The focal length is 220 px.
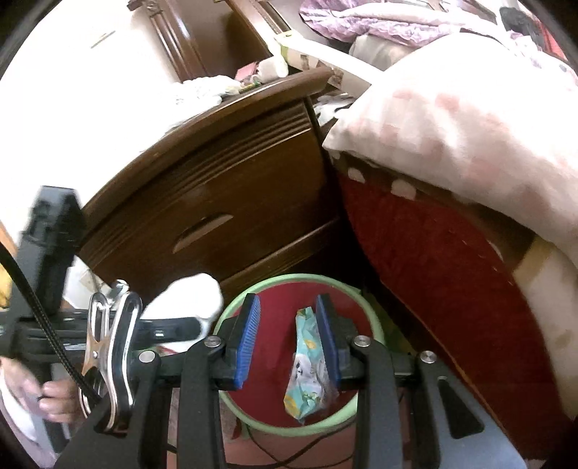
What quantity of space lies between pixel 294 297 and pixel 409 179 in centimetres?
26.9

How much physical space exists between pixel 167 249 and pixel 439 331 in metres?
0.391

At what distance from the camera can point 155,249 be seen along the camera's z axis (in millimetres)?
265

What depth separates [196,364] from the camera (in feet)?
0.206

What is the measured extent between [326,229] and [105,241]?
33.3 cm

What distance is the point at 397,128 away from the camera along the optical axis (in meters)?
0.119

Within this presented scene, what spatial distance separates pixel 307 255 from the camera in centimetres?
37.9

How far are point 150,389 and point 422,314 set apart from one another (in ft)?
1.036

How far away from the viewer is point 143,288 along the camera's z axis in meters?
0.288

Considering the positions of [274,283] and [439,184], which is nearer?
[439,184]

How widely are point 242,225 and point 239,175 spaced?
0.073 metres

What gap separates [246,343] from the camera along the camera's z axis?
84 millimetres

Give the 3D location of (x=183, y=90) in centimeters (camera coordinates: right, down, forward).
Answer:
(-20.5, -29.7, 32.1)

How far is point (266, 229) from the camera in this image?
0.320 metres

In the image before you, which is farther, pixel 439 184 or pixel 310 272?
pixel 310 272

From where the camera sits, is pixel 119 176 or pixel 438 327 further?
pixel 438 327

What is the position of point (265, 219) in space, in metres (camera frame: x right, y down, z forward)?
(-0.033, -0.033, 0.310)

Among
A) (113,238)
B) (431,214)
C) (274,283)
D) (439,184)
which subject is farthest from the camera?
(274,283)

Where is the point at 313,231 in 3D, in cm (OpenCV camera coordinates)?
(3.9, -1.9, 35.7)

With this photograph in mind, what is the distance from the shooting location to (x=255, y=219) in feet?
0.995

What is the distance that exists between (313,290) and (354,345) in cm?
27.7

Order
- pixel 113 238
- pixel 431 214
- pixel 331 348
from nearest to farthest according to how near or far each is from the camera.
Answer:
pixel 331 348 < pixel 431 214 < pixel 113 238

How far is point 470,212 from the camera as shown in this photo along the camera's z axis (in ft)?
0.372
